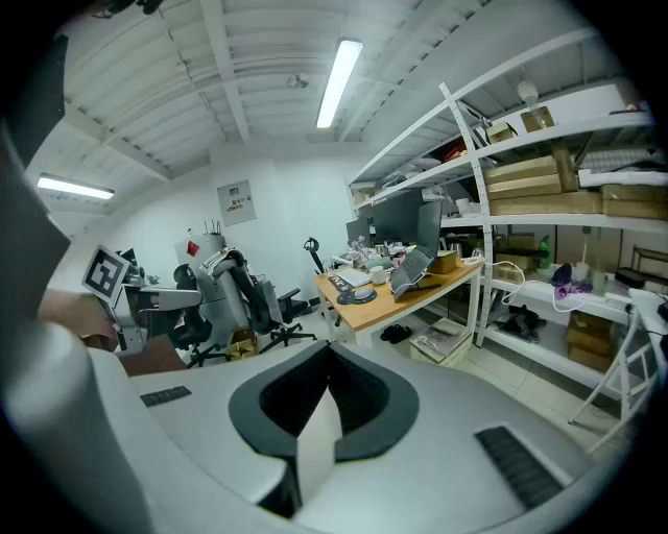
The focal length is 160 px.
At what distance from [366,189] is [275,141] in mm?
1664

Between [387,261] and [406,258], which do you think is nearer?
[406,258]

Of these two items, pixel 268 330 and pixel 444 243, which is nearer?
pixel 444 243

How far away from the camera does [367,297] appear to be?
786 millimetres

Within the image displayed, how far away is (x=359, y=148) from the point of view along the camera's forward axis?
2.482m

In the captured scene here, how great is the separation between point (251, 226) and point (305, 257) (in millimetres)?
907

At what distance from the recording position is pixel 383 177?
7.767 ft

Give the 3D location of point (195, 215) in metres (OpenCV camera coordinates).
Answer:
(-1.984, -0.754, 1.868)

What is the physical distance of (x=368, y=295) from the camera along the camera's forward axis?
79.6 cm

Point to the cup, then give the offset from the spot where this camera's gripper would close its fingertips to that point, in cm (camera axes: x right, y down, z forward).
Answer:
(377,274), offset (29.0, -0.1, 79.8)

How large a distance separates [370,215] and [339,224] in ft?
1.815

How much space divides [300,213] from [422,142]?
5.993 feet

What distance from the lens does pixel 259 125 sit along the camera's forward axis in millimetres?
1692

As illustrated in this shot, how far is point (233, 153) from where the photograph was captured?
1.787 metres

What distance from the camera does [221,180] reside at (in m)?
1.807

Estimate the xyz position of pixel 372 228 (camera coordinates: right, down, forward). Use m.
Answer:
(0.599, -0.521, 2.135)

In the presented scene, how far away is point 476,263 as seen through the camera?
31.48 inches

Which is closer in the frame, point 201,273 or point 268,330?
point 268,330
